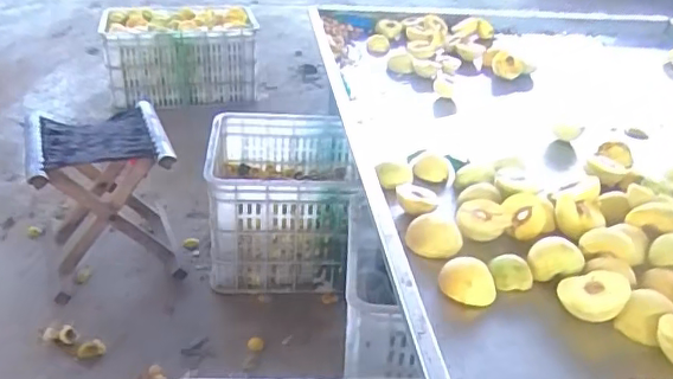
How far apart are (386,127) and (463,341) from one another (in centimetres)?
63.8

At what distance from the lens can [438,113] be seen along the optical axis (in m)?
1.451

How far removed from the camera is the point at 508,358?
2.378ft

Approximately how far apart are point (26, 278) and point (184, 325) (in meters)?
0.398

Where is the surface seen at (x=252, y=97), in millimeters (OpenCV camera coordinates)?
(-317, -348, 2493)

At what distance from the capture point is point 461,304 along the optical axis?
799 millimetres

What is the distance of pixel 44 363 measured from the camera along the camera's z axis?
127.3cm

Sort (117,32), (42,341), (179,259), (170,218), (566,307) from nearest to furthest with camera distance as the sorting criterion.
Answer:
(566,307)
(42,341)
(179,259)
(170,218)
(117,32)

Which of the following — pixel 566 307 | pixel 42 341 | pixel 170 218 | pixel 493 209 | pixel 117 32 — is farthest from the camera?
pixel 117 32

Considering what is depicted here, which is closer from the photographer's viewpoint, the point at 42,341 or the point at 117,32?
the point at 42,341

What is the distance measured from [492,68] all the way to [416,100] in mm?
253

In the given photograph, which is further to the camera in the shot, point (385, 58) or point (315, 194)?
point (385, 58)

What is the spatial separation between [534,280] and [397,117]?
58.8 centimetres

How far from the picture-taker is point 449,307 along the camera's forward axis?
2.631 feet

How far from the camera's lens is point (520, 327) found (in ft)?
2.560

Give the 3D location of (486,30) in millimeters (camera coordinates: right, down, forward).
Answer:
(425, -452, 1865)

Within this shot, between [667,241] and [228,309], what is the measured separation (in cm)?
89.7

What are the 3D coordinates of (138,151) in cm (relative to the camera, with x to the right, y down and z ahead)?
(-41.4, -8.0, 137.3)

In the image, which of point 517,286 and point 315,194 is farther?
point 315,194

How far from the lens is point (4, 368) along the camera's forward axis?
130.8 centimetres

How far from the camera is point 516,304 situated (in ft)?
2.691

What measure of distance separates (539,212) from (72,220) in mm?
1022

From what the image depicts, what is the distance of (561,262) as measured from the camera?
32.95 inches
